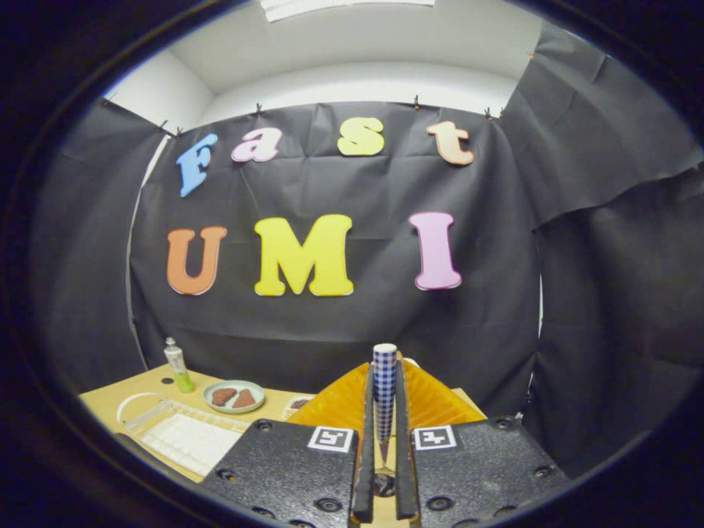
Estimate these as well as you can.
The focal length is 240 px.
**Question:** Compute the depth of the spot at pixel column 401, row 202 in camera coordinates. Answer in inches.
**Answer:** 32.7 inches.

**Question:** Compute the depth of the spot at pixel column 439, row 365 in camera coordinates. Answer in inches.
**Answer:** 28.4 inches.

**Question:** Compute the depth of the spot at pixel column 292, row 341 in camera coordinates. Answer in inches.
**Answer:** 29.5 inches.

**Question:** Compute the depth of the spot at pixel column 426, row 257 in camera coordinates. Answer in inches.
**Answer:** 30.7 inches.

**Question:** Compute the depth of the spot at pixel column 237, row 379 in camera coordinates. Answer in inches.
**Answer:** 28.6 inches.

**Question:** Compute the depth of the spot at pixel column 236, row 207 in camera coordinates. Answer in inches.
**Answer:** 32.7 inches.

**Question:** Less than 50 inches from the camera: is that where the spot at pixel column 366, row 215 is? Return a boolean.
**Answer:** True

